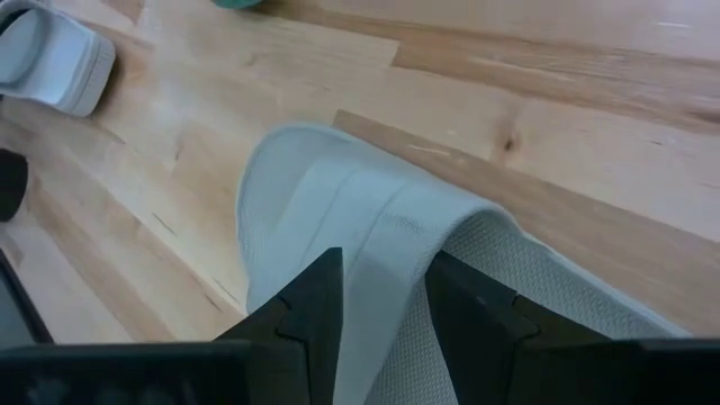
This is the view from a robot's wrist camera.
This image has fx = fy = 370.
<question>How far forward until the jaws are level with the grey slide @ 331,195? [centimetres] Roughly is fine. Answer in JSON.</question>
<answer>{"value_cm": 4}</answer>
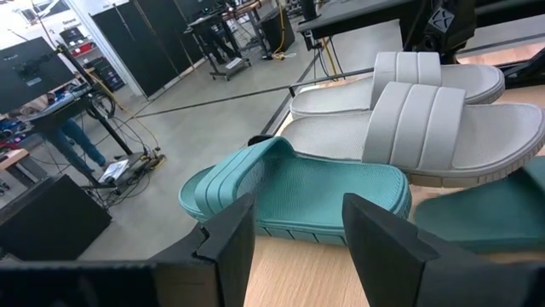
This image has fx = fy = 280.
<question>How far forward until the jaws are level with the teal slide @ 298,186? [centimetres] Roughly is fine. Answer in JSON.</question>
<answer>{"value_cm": 16}</answer>
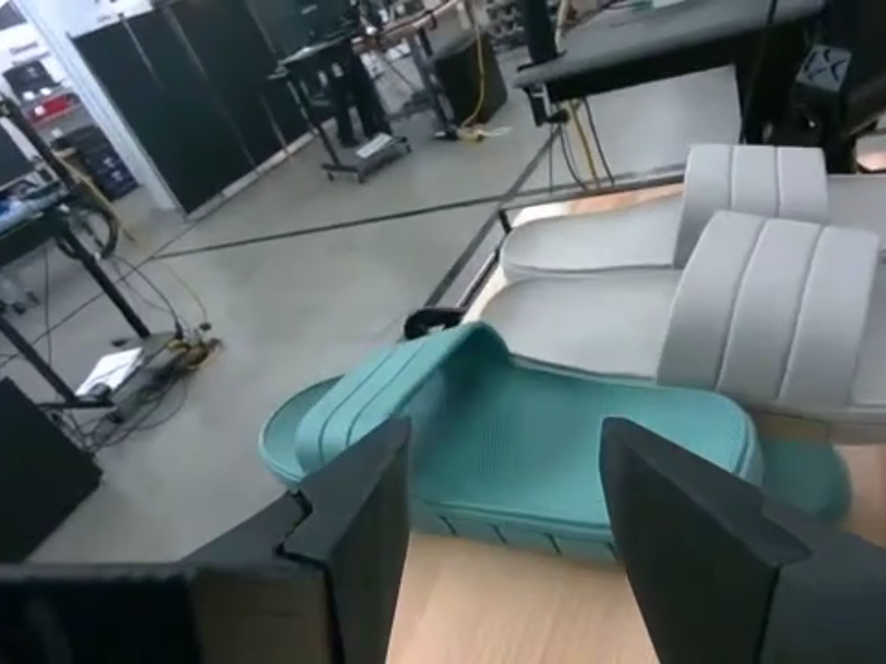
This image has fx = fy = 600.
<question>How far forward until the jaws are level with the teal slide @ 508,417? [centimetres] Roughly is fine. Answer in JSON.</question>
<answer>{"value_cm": 17}</answer>
